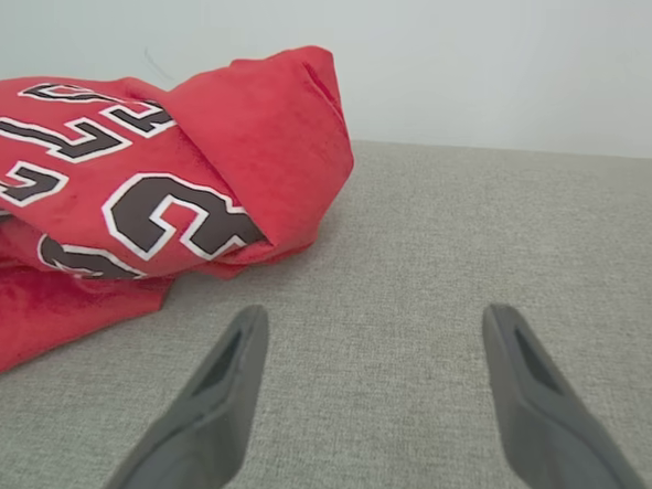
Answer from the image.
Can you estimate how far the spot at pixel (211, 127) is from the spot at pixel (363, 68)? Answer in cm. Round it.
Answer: about 39 cm
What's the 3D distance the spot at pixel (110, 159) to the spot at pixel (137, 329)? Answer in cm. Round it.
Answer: about 8 cm
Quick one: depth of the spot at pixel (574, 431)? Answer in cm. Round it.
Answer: about 7 cm
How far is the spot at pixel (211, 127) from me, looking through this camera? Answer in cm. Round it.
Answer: about 24 cm
